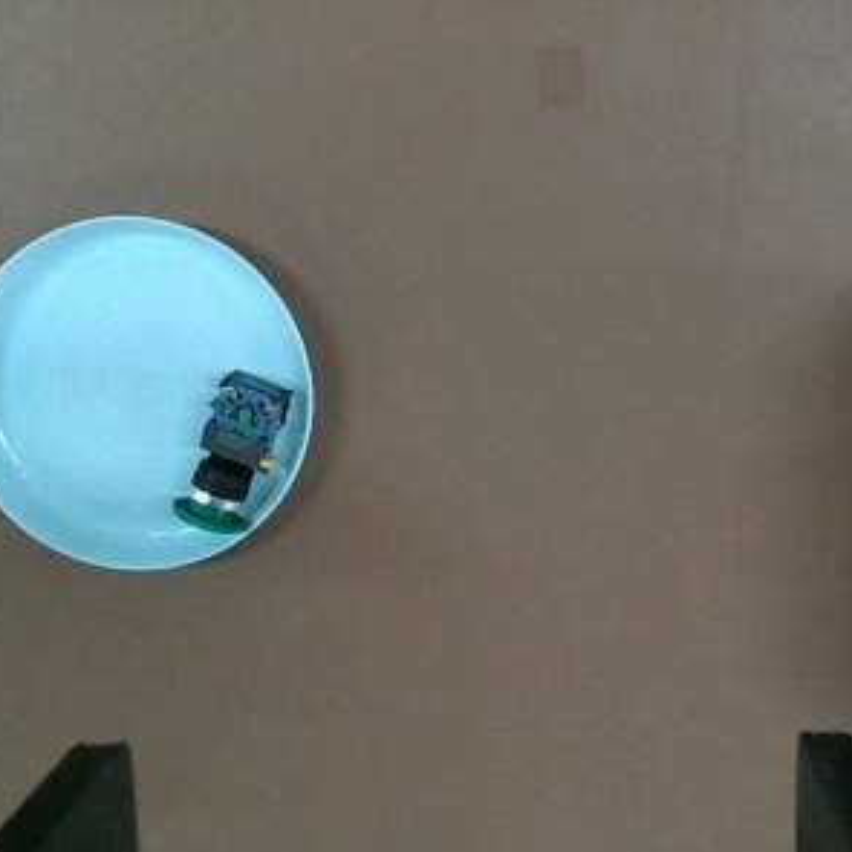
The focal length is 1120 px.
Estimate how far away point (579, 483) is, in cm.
59.9
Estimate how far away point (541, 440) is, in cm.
59.6
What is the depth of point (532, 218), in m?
0.583
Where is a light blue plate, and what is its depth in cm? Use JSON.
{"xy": [102, 336], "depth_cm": 58.2}
